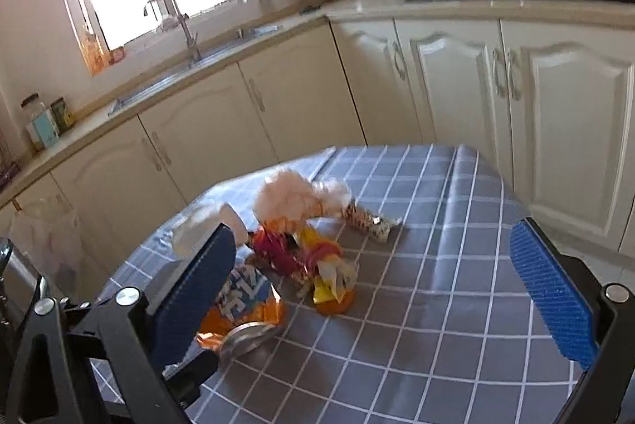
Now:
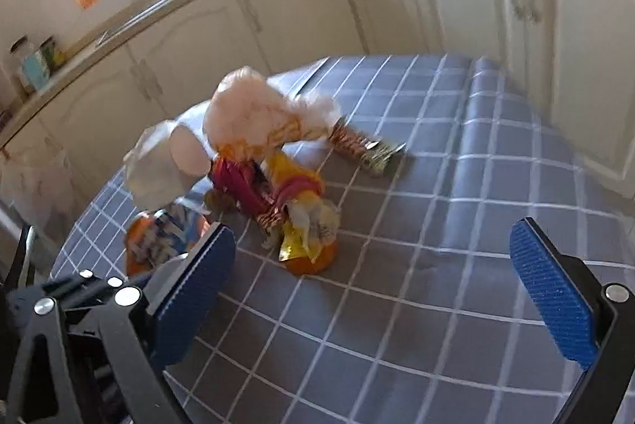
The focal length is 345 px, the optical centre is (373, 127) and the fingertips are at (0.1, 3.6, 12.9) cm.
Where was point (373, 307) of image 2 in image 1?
[383, 333]
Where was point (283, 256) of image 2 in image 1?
[315, 301]
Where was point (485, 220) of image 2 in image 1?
[462, 270]
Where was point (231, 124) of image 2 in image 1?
[275, 206]
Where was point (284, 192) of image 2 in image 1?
[315, 255]
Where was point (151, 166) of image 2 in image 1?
[202, 235]
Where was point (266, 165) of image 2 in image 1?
[297, 235]
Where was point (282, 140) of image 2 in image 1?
[309, 217]
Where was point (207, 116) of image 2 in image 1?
[256, 199]
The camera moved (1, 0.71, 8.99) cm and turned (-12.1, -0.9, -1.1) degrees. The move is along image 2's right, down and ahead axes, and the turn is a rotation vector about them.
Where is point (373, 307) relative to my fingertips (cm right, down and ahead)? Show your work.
Match in image 1: (383, 333)
Lens distortion: too large to triangulate
Depth by eye ≈ 18.1 cm
Right of the camera ≈ 0.0 cm
Down from the camera ≈ 10.5 cm
Offset = (right, down, depth) - fingertips = (0.0, 10.5, 18.1) - (0.1, 3.6, 12.9) = (-0.1, 6.9, 5.2) cm
Is that point where the fingertips would close? no
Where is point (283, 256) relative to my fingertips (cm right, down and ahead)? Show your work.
Match in image 1: (315, 301)
Lens distortion: too large to triangulate
Depth by eye ≈ 19.9 cm
Right of the camera ≈ -5.6 cm
Down from the camera ≈ 8.1 cm
Offset = (right, down, depth) - fingertips = (-5.6, 8.1, 19.9) - (0.1, 3.6, 12.9) = (-5.7, 4.5, 7.0) cm
Is that point where the fingertips would close? no
